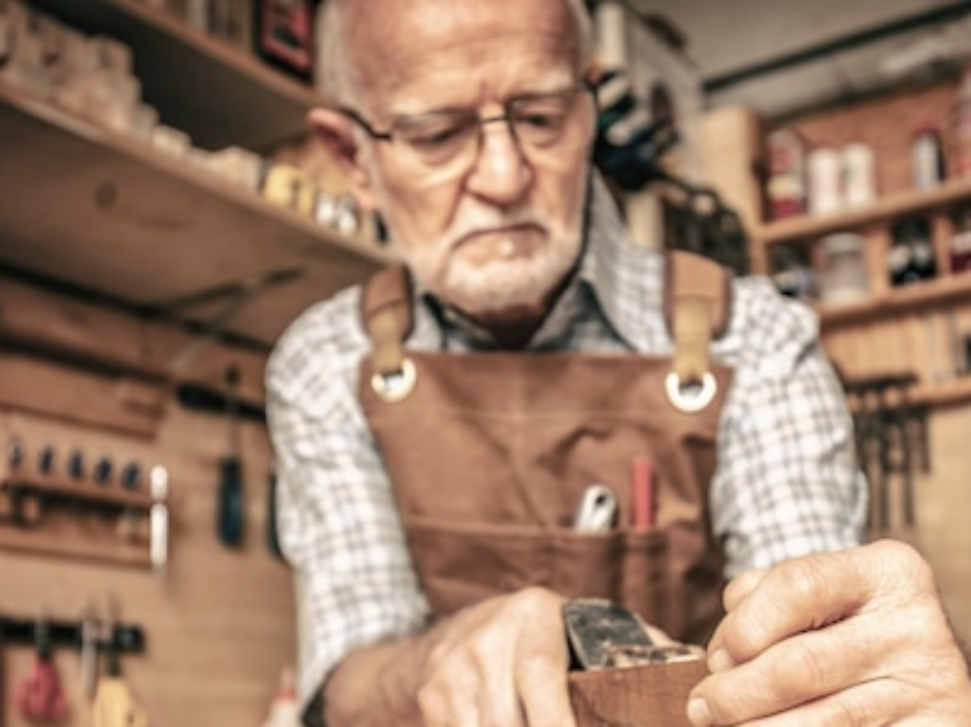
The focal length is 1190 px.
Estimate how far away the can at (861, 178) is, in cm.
361.3
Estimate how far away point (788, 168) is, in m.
3.760
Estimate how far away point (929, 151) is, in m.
3.471
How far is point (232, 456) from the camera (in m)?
2.668
